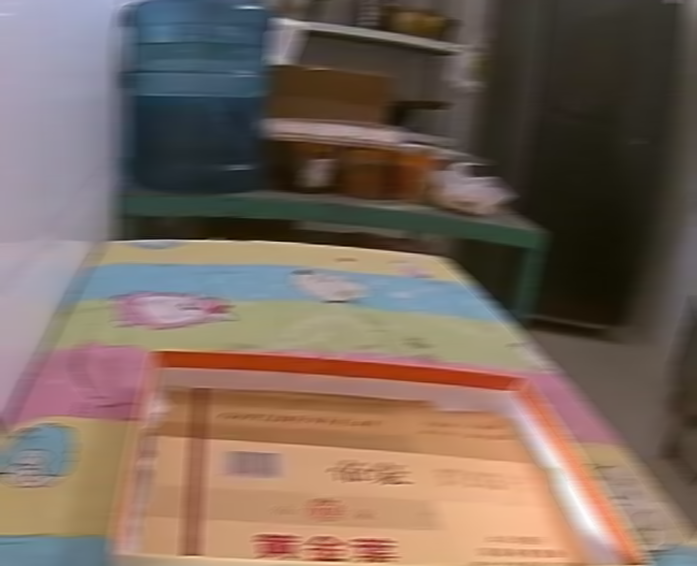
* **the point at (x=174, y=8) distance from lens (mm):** 1069
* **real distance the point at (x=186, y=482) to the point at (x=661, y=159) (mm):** 2370
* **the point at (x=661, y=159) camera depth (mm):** 2269
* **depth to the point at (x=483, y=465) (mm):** 445
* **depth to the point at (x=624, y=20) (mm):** 2056
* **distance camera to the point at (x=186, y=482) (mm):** 374
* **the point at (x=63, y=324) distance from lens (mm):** 589
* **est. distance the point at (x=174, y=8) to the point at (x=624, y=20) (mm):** 1659
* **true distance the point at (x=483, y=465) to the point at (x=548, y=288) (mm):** 2025
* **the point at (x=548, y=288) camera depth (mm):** 2364
